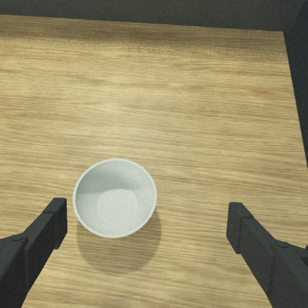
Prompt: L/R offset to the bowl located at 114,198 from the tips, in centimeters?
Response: left 4.0 centimeters

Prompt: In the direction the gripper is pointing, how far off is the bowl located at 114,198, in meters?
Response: roughly 0.215 meters

